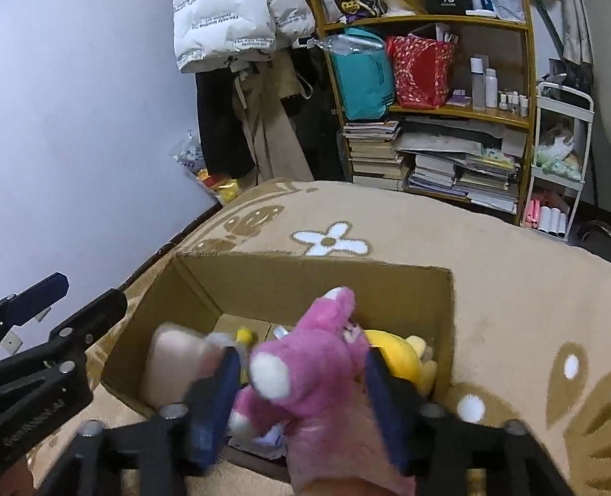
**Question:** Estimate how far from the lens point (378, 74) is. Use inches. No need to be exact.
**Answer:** Maybe 32 inches.

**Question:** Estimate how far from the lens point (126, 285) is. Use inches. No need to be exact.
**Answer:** Maybe 44 inches.

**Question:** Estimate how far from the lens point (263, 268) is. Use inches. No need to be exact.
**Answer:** Maybe 9 inches.

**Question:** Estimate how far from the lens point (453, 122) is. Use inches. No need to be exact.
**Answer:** Maybe 34 inches.

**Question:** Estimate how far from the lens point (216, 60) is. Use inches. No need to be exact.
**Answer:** Maybe 29 inches.

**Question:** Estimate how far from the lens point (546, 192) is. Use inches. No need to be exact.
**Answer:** Maybe 32 inches.

